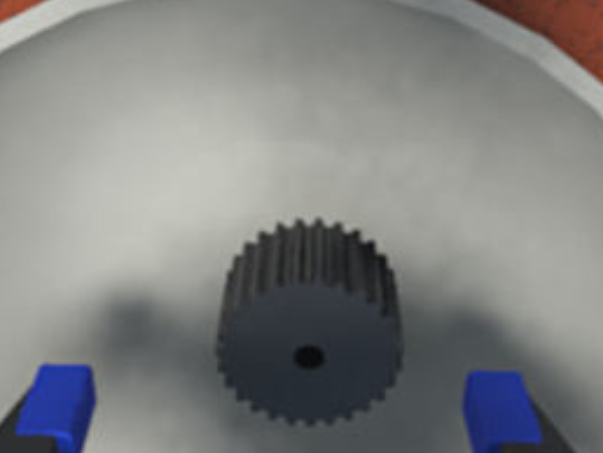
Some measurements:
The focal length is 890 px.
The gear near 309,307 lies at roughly 0.169 m from the camera.
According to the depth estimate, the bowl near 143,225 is 0.188 m from the camera.
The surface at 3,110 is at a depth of 0.151 m.
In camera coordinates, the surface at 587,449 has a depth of 0.177 m.
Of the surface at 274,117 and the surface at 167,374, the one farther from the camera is the surface at 167,374.
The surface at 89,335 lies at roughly 0.197 m from the camera.
